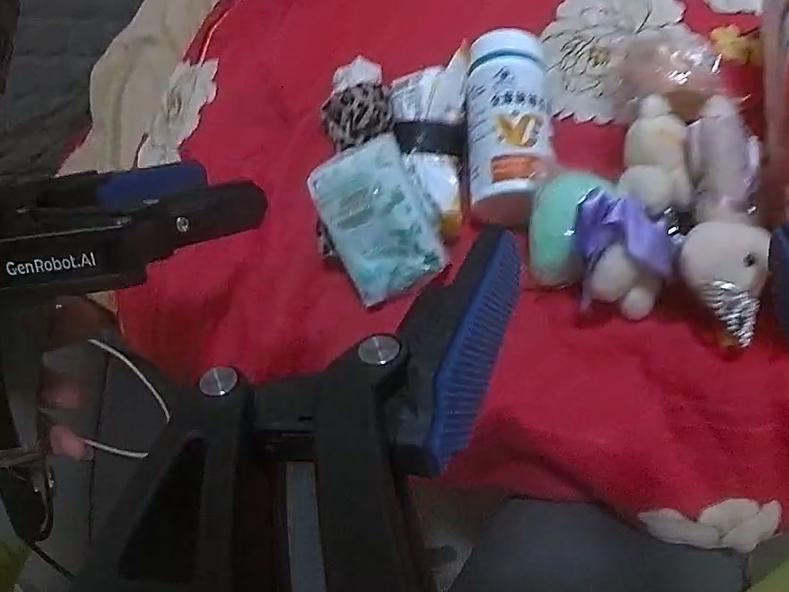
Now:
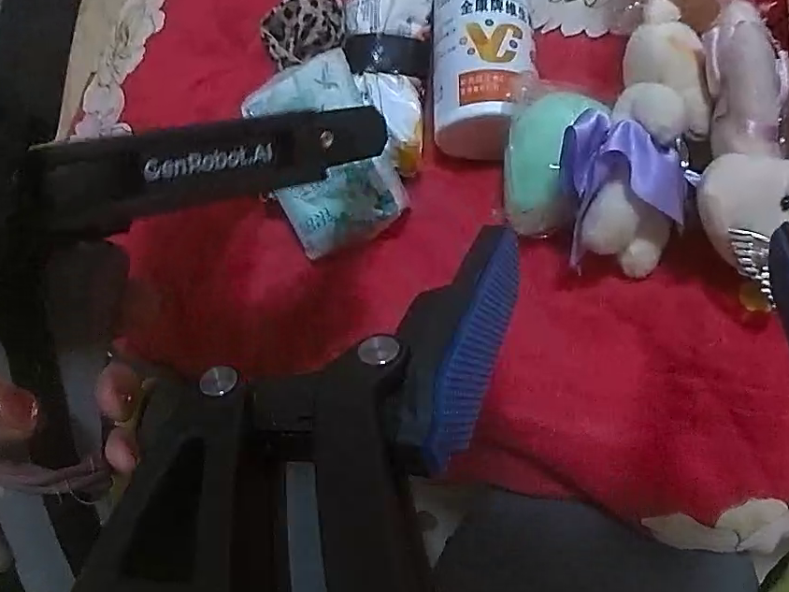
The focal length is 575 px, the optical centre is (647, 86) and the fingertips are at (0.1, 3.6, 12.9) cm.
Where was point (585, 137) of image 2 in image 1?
[593, 210]
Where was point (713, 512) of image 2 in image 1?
[697, 509]
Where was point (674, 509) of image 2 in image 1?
[664, 506]
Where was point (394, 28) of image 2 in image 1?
[435, 116]
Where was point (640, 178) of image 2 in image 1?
[635, 241]
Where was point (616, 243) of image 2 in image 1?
[617, 293]
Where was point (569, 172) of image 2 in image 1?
[580, 238]
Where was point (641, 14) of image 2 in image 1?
[638, 110]
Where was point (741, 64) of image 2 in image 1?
[715, 151]
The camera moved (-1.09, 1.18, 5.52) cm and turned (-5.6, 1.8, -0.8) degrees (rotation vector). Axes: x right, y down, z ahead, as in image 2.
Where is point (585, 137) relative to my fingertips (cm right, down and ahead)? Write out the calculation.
In image 1: (593, 210)
Lens distortion: too large to triangulate
Depth by eye ~ 18.9 cm
Right of the camera = (x - centre x) * depth / focal length = (585 - 647) * 18.9 / 575 = -2.0 cm
Down from the camera = (y - centre y) * depth / focal length = (137 - 86) * 18.9 / 575 = 1.7 cm
From the fingertips = (right, down, depth) - fingertips = (-2.0, 1.7, 18.9) - (0.1, 3.6, 12.9) = (-2.1, -1.9, 6.0) cm
Would the fingertips close on that exact spot? no
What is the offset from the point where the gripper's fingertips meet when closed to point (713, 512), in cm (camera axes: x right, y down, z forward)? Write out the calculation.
In image 1: (697, 509)
Lens distortion: too large to triangulate
Depth by eye ~ 16.4 cm
Right of the camera ~ 2.4 cm
Down from the camera ~ 15.3 cm
From the fingertips = (right, down, depth) - fingertips = (2.4, 15.3, 16.4) - (0.1, 3.6, 12.9) = (2.3, 11.7, 3.5) cm
Would the fingertips close on that exact spot? no
